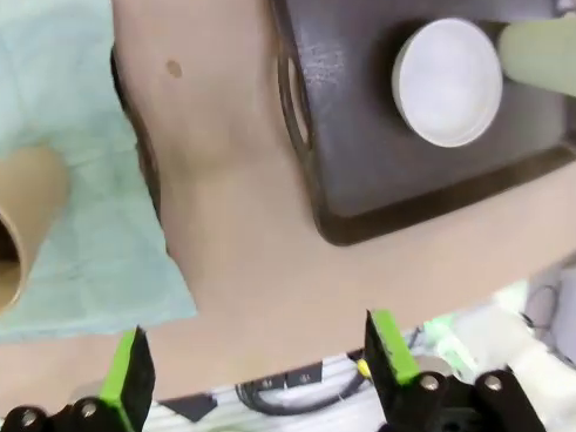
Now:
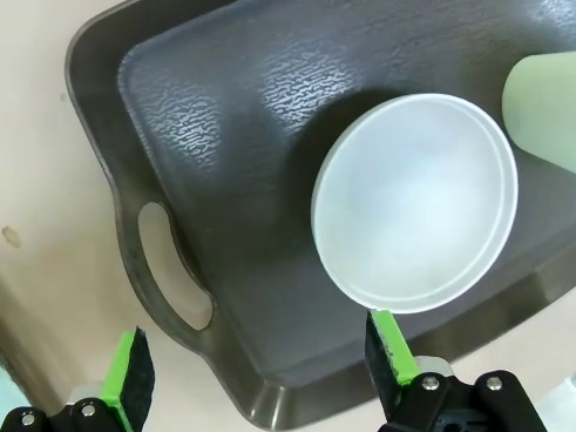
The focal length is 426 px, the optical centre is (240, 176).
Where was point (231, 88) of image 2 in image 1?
[345, 1]
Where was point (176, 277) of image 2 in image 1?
[291, 113]
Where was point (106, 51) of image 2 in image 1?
out of view
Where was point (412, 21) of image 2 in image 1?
out of view
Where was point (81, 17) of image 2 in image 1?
out of view
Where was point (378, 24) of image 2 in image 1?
out of view
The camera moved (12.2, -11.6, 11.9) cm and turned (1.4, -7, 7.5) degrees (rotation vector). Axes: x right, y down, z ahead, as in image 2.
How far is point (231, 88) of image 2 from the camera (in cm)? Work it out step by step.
Same point in image 1: (345, 1)
Lens distortion: too large to triangulate
Depth ≈ 22.7 cm
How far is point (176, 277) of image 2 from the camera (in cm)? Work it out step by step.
Same point in image 1: (291, 113)
Lens distortion: small
Corrected for the turn = (291, 113) rotated by (-1.4, 7, -7.5) degrees = (336, 113)
Parallax in y = 113 − 277 = -164 px
Pixels from centre = 113 − 176 = -63 px
Depth = (focal length × move down − pixels from centre × move ahead) ÷ parallax = (426 × (-11.6) − (-63) × 11.9) ÷ (-164) = (-4941.6 − (-749.7)) ÷ (-164) = -4191.9 ÷ (-164) = 25.6 cm
